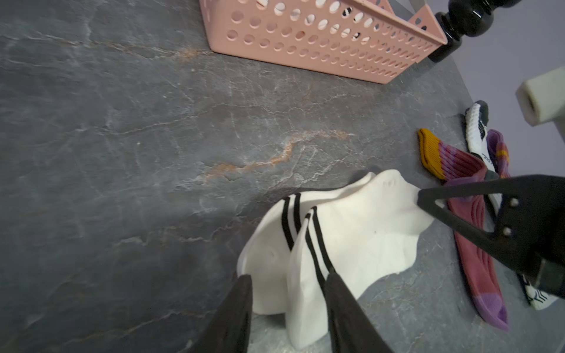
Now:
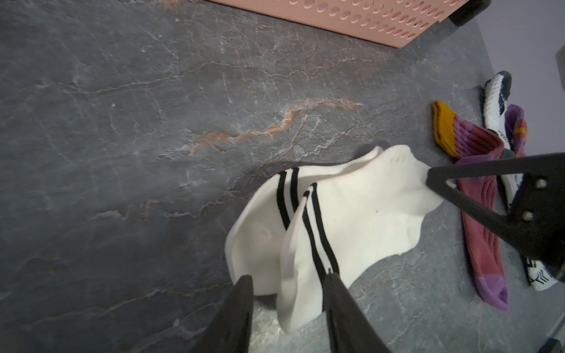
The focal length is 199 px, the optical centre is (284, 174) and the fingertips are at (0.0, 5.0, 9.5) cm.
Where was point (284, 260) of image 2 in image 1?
[290, 279]
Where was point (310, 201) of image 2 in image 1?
[311, 223]
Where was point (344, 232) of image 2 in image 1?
[344, 252]
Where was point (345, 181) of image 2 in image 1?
[343, 204]
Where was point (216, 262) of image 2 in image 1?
[226, 284]
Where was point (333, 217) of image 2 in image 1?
[333, 237]
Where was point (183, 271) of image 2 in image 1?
[196, 293]
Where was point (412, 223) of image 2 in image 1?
[408, 243]
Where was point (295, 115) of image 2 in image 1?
[295, 146]
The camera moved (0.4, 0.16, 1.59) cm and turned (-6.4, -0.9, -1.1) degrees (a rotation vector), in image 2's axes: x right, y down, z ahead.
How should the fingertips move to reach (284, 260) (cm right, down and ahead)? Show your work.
Same point in image 1: (290, 279)
Lens distortion: small
With the camera's turn undone = (290, 279) rotated by (6.4, 0.9, 1.1) degrees = (291, 252)
Shift in y = 252 - 260 = -8 px, too small to triangulate
Estimated depth ≈ 11.4 cm
Right of the camera ≈ 0.0 cm
Down from the camera ≈ 4.7 cm
Offset = (right, down, depth) - fingertips = (0.0, 4.7, 11.4) - (0.0, 5.0, 9.5) = (0.0, -0.3, 1.9) cm
Would the fingertips close on that exact spot? no
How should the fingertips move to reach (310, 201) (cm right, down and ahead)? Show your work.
Same point in image 1: (311, 223)
Lens distortion: small
With the camera's turn undone = (311, 223) rotated by (6.4, 0.9, 1.1) degrees = (313, 201)
Shift in x = 313 - 310 = 3 px, too small to triangulate
Estimated depth ≈ 14.4 cm
Right of the camera = (x - centre x) · depth / focal length = (310 - 284) · 14.4 / 199 = 1.9 cm
Down from the camera = (y - centre y) · depth / focal length = (201 - 174) · 14.4 / 199 = 2.0 cm
Offset = (right, down, depth) - fingertips = (1.9, 2.0, 14.4) - (0.0, 5.0, 9.5) = (1.9, -3.0, 4.9) cm
Would the fingertips close on that exact spot? no
